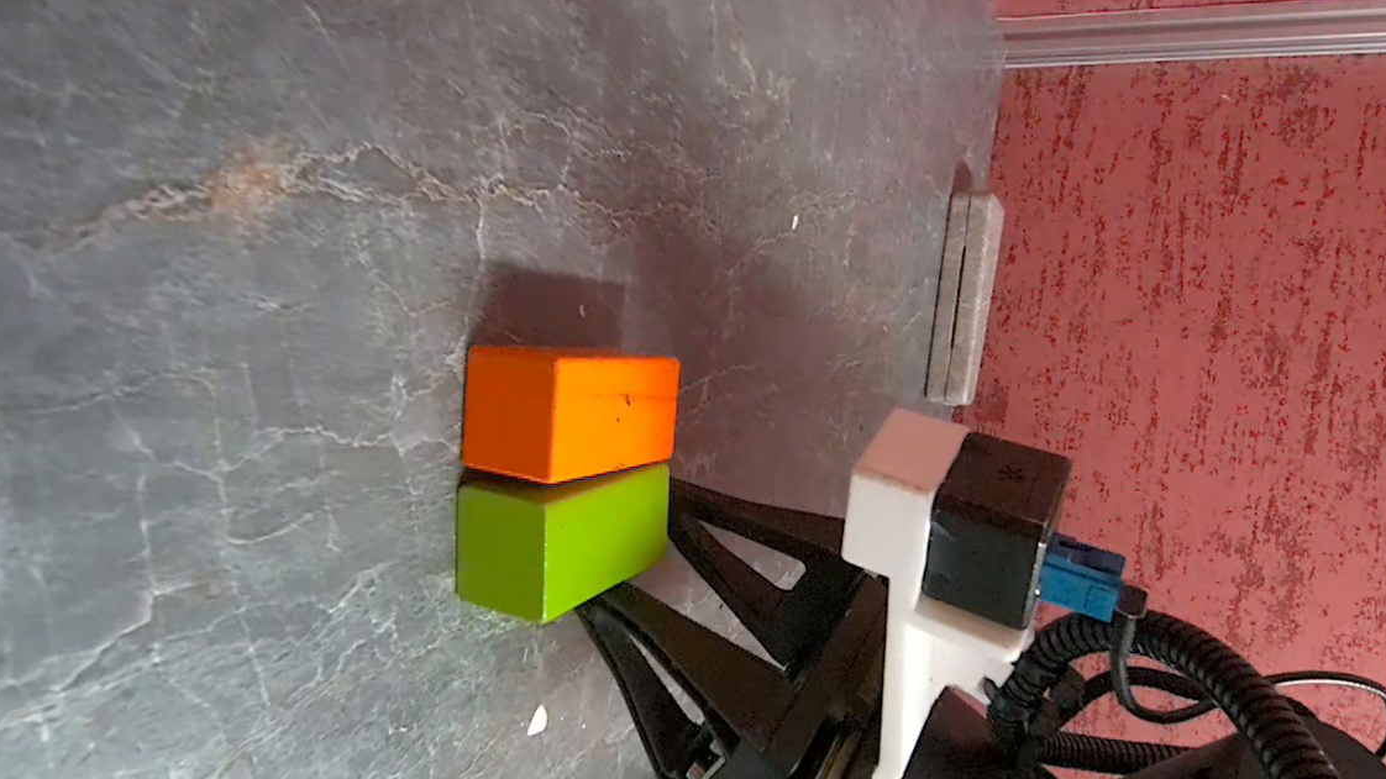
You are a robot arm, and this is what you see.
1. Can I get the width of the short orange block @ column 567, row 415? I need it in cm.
About 3.1 centimeters.
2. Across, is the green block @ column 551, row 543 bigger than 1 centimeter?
Yes.
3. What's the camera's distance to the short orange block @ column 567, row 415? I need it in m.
About 0.206 meters.
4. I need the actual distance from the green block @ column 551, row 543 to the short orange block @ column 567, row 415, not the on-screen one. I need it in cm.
About 3.0 centimeters.
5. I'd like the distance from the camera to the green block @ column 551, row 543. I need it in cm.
About 20.8 centimeters.
